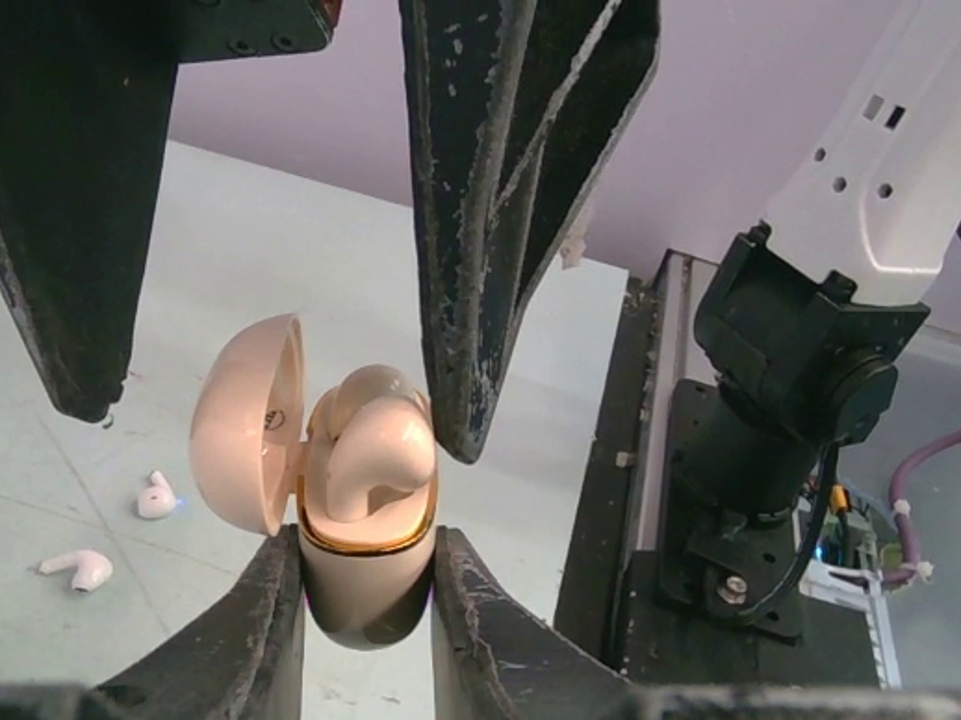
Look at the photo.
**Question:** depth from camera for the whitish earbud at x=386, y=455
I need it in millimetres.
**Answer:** It's 114mm away.

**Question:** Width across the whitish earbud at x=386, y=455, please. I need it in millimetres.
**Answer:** About 12mm, judging by the image.

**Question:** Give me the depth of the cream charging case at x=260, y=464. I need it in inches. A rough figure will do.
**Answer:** 5in, roughly.

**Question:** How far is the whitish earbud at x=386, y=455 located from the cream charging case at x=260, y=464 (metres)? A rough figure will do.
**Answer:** Estimated: 0.02m.

